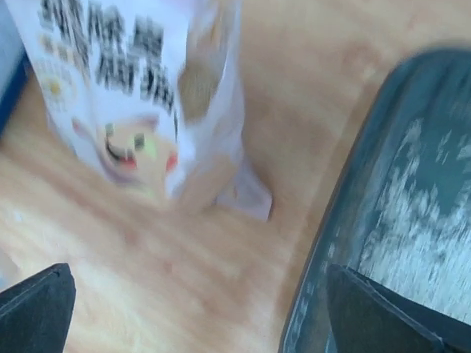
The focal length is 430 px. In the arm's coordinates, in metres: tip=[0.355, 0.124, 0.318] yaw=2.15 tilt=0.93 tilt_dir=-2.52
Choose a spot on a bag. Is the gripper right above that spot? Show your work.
Bag: pixel (131, 45)
Where the gripper would land: (215, 253)
Gap right in the image ≈ -0.045 m
Gap up in the image ≈ 0.134 m
Image right, in the arm's axes = (cos(yaw), sin(yaw)) = (cos(2.15), sin(2.15)) = (-0.547, 0.837)
Image up, in the arm's axes = (-sin(yaw), cos(yaw)) = (-0.837, -0.547)
Move = gap right × image right + gap up × image up = -0.045 × (-0.547, 0.837) + 0.134 × (-0.837, -0.547) = (-0.088, -0.111) m
New position = tip + move = (0.355, 0.124) + (-0.088, -0.111) = (0.267, 0.013) m
Distance to move = √((-0.088)² + (-0.111)²) = 0.142 m
Lined up (within 0.02 m)? 0.142 ≥ 0.02, so no
